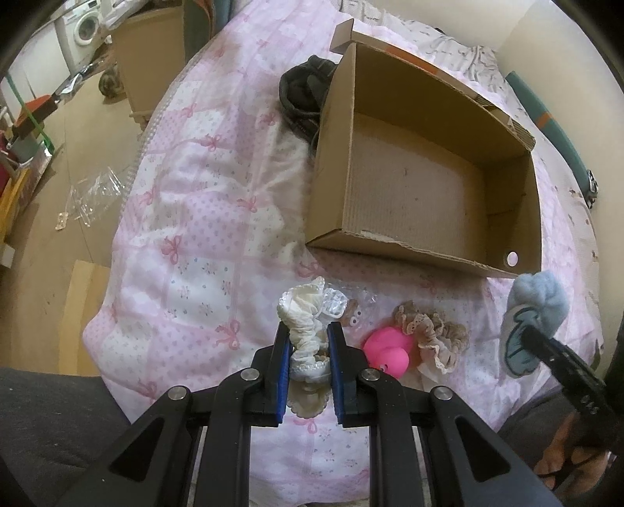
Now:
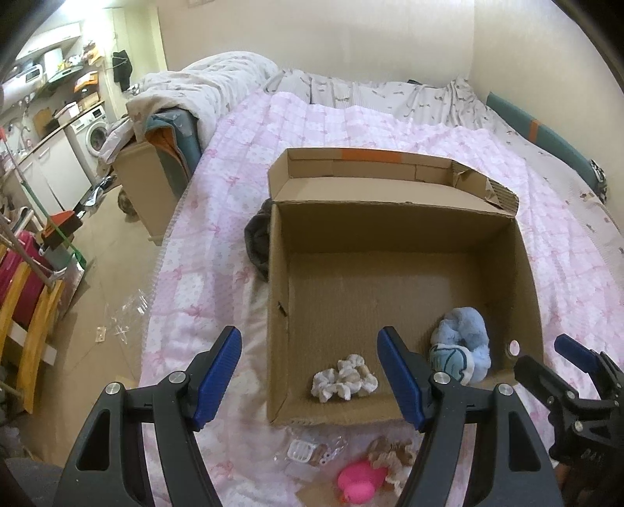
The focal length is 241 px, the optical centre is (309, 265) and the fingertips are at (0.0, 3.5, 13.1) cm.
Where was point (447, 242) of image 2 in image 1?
[469, 147]
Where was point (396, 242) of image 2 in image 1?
[431, 127]
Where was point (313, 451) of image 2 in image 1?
[346, 304]
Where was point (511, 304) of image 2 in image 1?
[516, 219]
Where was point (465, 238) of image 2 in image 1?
[483, 152]
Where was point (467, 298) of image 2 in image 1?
[474, 202]
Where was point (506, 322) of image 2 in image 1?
[509, 233]
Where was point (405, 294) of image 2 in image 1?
[429, 174]
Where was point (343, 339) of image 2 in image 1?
[378, 188]
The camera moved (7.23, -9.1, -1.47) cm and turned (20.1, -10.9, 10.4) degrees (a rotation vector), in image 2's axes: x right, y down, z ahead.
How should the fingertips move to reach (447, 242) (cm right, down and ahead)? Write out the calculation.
In image 1: (469, 147)
Lens distortion: too large to triangulate
Estimated depth ≈ 27.4 cm
Right of the camera ≈ 17.8 cm
Down from the camera ≈ -2.9 cm
Offset = (right, down, depth) - fingertips = (17.8, -2.9, 27.4) - (0.0, 3.5, 13.1) = (17.8, -6.4, 14.3) cm
Is that point where the fingertips would close? no
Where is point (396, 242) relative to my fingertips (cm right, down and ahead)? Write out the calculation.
In image 1: (431, 127)
Lens distortion: too large to triangulate
Estimated depth ≈ 27.9 cm
Right of the camera ≈ 10.7 cm
Down from the camera ≈ -2.8 cm
Offset = (right, down, depth) - fingertips = (10.7, -2.8, 27.9) - (0.0, 3.5, 13.1) = (10.7, -6.3, 14.8) cm
Is that point where the fingertips would close? no
